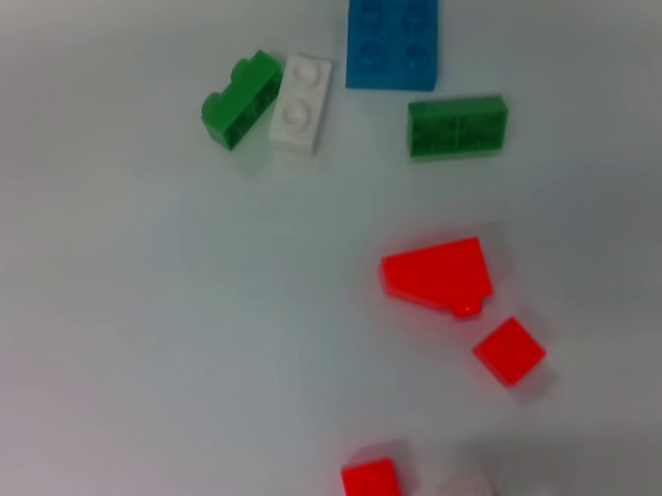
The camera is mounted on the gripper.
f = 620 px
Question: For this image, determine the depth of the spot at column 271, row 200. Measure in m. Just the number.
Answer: 0.22

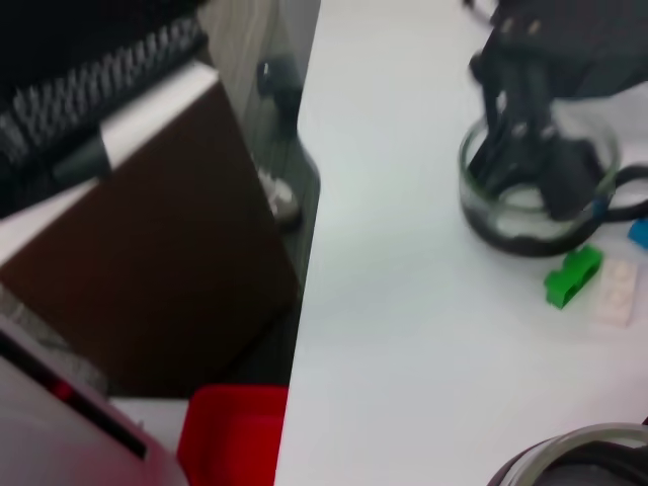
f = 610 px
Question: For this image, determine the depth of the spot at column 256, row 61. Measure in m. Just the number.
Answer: 1.64

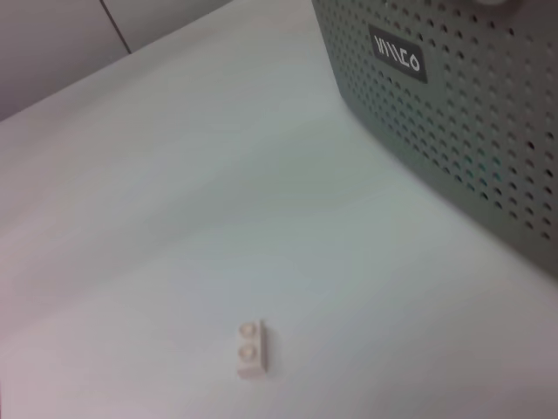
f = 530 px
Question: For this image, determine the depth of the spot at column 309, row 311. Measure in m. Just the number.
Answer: 0.32

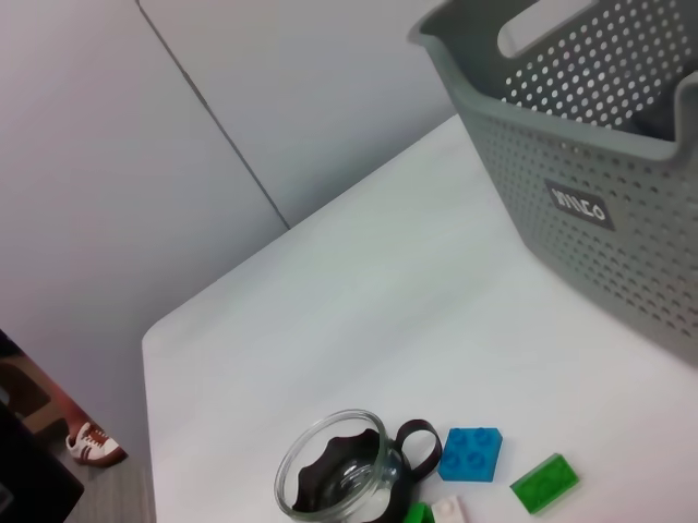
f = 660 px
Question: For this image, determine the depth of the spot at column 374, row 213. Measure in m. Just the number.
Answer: 0.74

